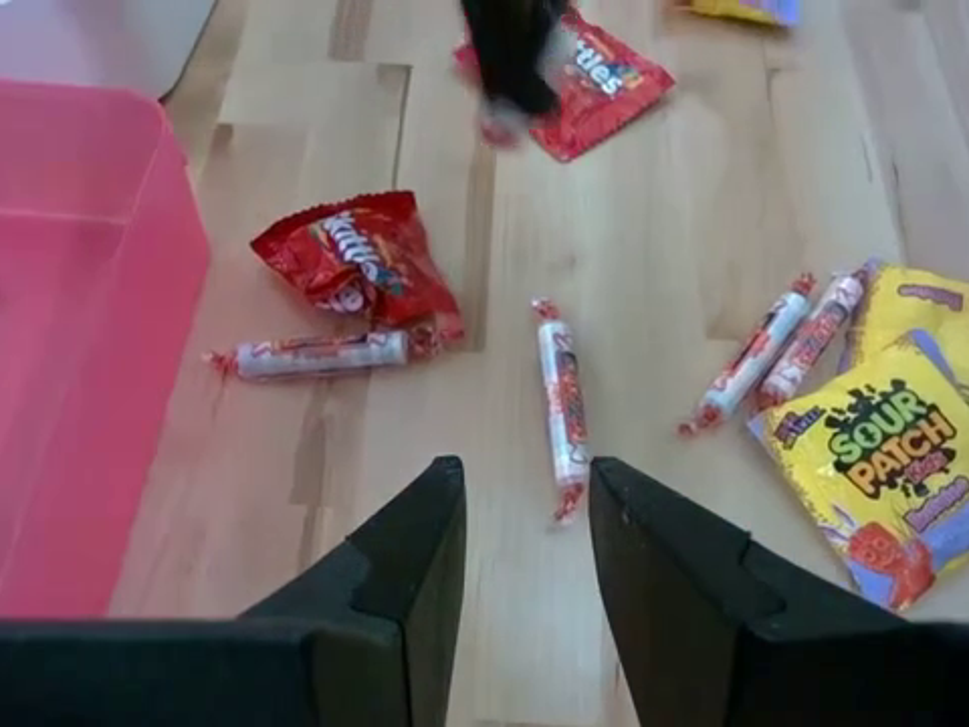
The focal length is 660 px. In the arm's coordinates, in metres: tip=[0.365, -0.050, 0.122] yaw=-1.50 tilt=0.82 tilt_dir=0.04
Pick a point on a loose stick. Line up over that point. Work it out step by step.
Loose stick: at (562, 394)
Spot straight below the gripper: (490, 595)
Gap right in the picture ≈ 0.026 m
Gap up in the picture ≈ 0.068 m
Picture right, in the arm's axes = (cos(yaw), sin(yaw)) = (cos(-1.50), sin(-1.50)) = (0.071, -0.997)
Picture up, in the arm's axes = (-sin(yaw), cos(yaw)) = (0.997, 0.071)
Move = gap right × picture right + gap up × picture up = 0.026 × (0.071, -0.997) + 0.068 × (0.997, 0.071) = (0.070, -0.021) m
Target = tip + move = (0.365, -0.050) + (0.070, -0.021) = (0.435, -0.071) m
Distance to move = √(0.070² + (-0.021)²) = 0.073 m
Lined up to begin with (within 0.02 m)? 0.073 ≥ 0.02, so no
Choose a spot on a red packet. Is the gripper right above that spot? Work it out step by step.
Red packet: at (360, 255)
Spot straight below the gripper: (490, 595)
Gap right in the picture ≈ -0.050 m
Gap up in the picture ≈ 0.120 m
Picture right, in the arm's axes = (cos(yaw), sin(yaw)) = (cos(-1.50), sin(-1.50)) = (0.071, -0.997)
Picture up, in the arm's axes = (-sin(yaw), cos(yaw)) = (0.997, 0.071)
Move = gap right × picture right + gap up × picture up = -0.050 × (0.071, -0.997) + 0.120 × (0.997, 0.071) = (0.116, 0.058) m
Target = tip + move = (0.365, -0.050) + (0.116, 0.058) = (0.481, 0.008) m
Distance to move = √(0.116² + 0.058²) = 0.130 m
Lined up (within 0.02 m)? 0.130 ≥ 0.02, so no
